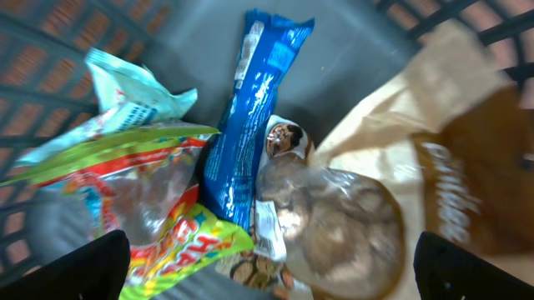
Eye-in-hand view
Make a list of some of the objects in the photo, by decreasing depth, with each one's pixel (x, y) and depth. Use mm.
dark plastic basket: [355, 47], 237 mm
colorful candy bag: [193, 238], 202 mm
colorful candy bag: [271, 44], 200 mm
colorful candy bag: [129, 96], 186 mm

